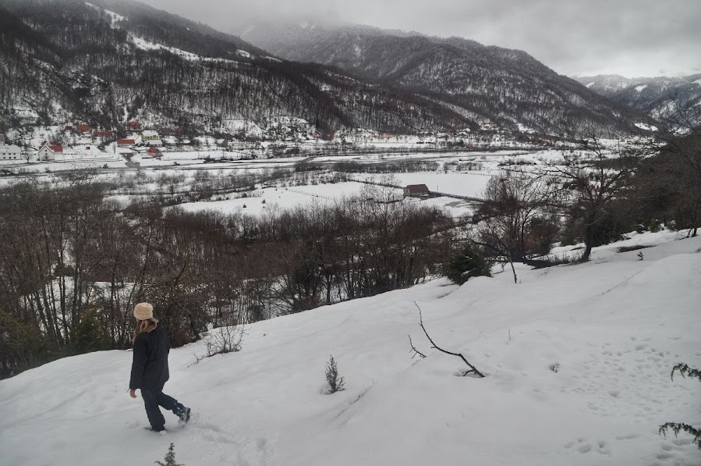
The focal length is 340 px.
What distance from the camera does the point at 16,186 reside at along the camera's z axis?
1934 centimetres

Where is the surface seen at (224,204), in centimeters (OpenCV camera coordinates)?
(-1813, -417, 4909)

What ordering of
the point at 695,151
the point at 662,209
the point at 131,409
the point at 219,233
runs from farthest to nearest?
1. the point at 219,233
2. the point at 662,209
3. the point at 695,151
4. the point at 131,409

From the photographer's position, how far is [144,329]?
14.6 feet

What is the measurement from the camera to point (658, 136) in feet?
34.4

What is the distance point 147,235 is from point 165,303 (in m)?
13.1

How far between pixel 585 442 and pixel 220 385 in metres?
5.76

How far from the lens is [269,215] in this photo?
42469 millimetres

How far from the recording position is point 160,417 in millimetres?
4668

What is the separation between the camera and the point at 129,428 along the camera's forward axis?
478 cm

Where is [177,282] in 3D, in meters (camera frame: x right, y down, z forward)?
(-5.81, 1.65, 11.41)

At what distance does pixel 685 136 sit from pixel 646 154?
3.65 feet

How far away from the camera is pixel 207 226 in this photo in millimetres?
37094

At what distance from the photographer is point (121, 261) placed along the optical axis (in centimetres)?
1756

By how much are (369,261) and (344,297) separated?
333cm

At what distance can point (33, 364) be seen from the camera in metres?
10.5

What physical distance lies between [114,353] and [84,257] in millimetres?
9415

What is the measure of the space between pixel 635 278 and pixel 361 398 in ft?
19.9

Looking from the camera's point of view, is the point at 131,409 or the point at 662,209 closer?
the point at 131,409

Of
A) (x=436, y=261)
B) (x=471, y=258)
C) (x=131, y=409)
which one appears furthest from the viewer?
(x=436, y=261)

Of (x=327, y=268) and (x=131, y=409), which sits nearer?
(x=131, y=409)

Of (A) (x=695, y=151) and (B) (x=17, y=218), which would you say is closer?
(A) (x=695, y=151)

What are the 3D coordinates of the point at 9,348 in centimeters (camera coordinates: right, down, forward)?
(-1075, 364, 1073)
